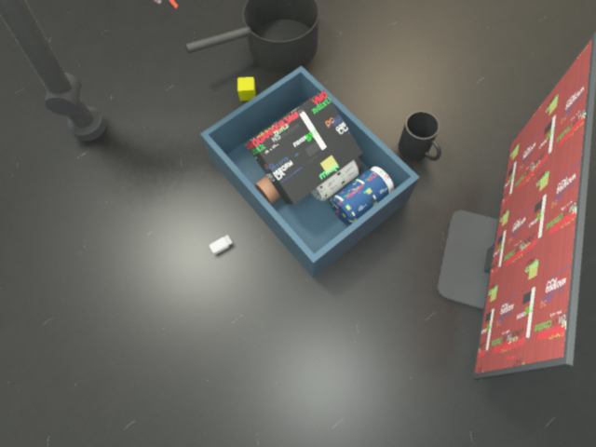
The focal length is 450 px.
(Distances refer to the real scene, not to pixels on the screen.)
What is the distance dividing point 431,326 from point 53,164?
3.281 ft

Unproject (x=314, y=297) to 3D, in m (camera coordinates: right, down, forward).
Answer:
(0.036, 0.164, 0.988)

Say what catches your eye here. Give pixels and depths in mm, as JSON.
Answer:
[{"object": "jar", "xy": [361, 195], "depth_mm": 989}, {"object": "mug", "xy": [420, 128], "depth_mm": 1110}]

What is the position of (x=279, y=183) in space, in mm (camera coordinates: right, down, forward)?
(-38, -83, 933)

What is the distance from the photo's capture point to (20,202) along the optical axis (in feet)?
3.599

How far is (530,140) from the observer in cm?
89.1

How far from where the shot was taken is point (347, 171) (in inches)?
40.73

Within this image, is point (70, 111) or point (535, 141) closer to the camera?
point (535, 141)

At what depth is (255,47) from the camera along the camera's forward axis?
1.177 meters

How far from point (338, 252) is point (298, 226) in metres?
0.126

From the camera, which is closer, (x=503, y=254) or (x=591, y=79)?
(x=591, y=79)

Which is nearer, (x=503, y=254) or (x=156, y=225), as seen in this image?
(x=503, y=254)

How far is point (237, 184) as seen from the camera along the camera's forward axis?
1043 millimetres

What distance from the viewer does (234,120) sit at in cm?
104.2

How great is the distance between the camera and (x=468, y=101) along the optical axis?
3.856 feet

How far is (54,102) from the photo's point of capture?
1021mm

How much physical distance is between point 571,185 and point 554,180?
0.069 meters

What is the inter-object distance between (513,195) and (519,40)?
23.71 inches
